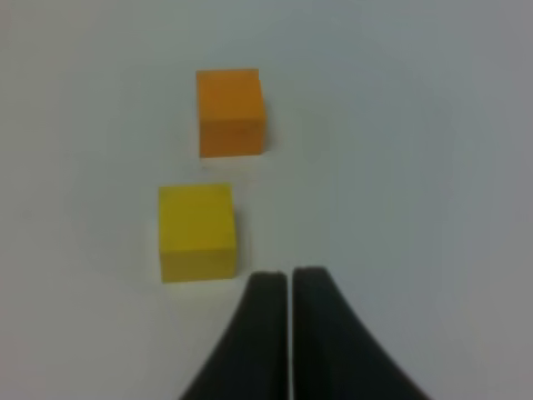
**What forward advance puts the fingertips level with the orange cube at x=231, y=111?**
Approximately 11.2 inches.

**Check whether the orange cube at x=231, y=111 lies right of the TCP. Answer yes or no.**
no

